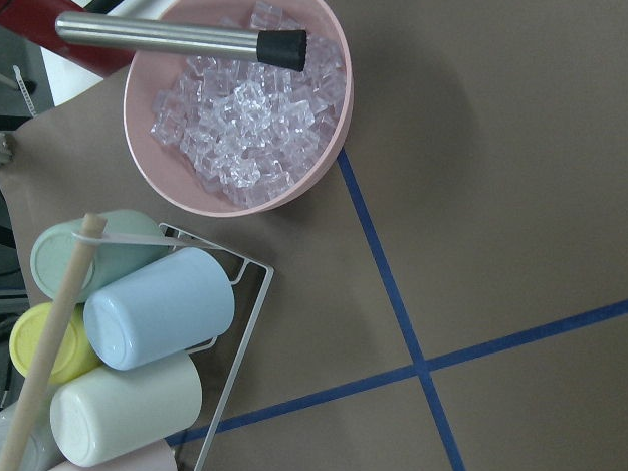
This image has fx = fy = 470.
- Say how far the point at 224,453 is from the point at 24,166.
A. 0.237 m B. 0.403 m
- B
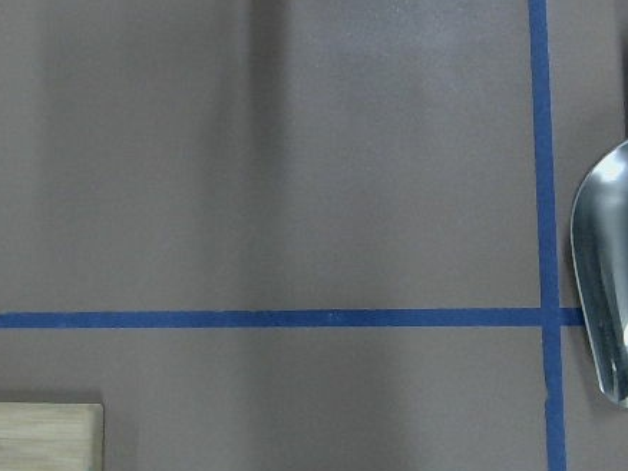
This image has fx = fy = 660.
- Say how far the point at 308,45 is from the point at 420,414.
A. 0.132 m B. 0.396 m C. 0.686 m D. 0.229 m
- D
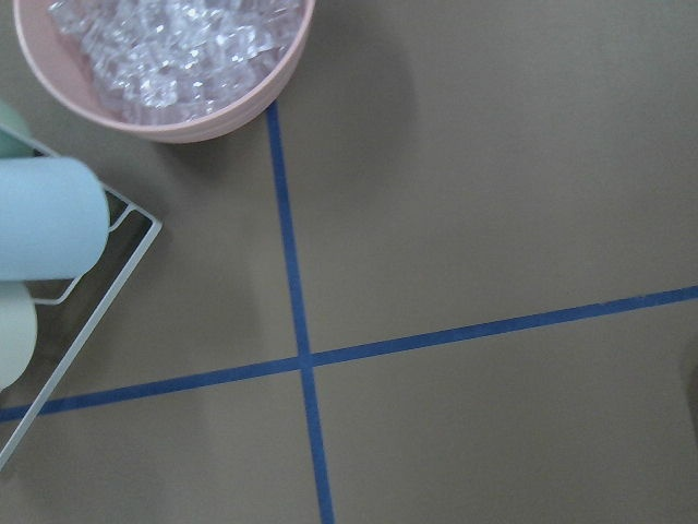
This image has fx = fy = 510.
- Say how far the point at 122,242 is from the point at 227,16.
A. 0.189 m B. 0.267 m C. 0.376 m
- A
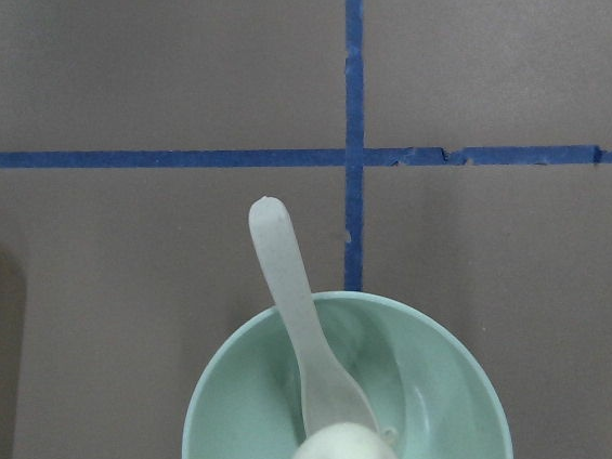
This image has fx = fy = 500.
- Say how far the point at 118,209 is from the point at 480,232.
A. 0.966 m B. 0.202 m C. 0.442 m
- B
